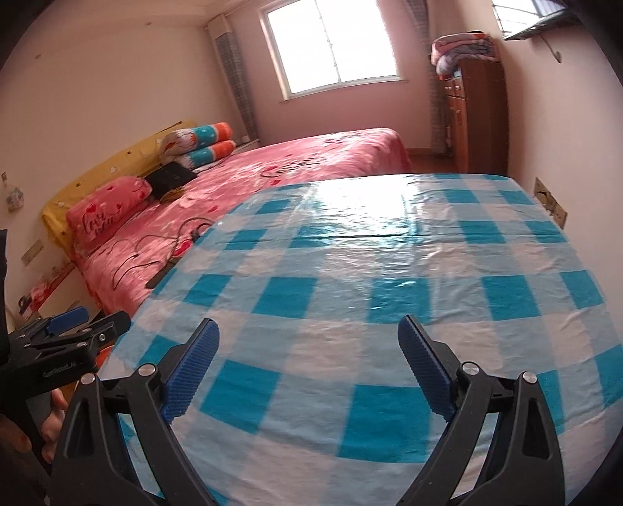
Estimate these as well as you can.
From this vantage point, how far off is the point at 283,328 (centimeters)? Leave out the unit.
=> 21.5
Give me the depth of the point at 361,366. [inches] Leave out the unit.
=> 6.6
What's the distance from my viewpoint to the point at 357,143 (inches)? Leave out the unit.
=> 44.3
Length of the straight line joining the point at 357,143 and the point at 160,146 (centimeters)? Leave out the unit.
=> 185.9
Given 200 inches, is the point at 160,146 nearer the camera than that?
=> yes
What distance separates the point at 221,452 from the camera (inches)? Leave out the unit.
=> 4.9
